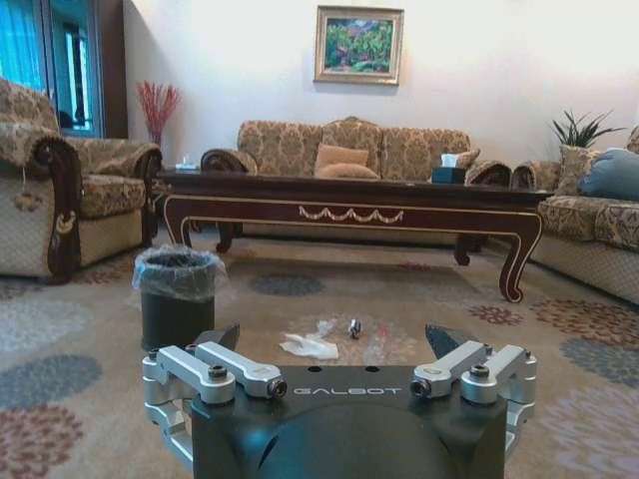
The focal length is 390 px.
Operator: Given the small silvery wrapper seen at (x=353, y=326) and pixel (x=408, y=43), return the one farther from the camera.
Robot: pixel (x=408, y=43)
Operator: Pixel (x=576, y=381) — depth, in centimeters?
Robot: approx. 109.3 cm
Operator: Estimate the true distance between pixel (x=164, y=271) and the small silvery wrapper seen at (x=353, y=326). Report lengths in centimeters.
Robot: approx. 61.9 cm
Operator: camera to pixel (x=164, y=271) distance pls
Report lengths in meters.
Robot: approx. 1.092 m
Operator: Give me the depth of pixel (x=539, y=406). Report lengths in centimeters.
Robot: approx. 88.3 cm
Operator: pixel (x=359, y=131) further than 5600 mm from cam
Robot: no
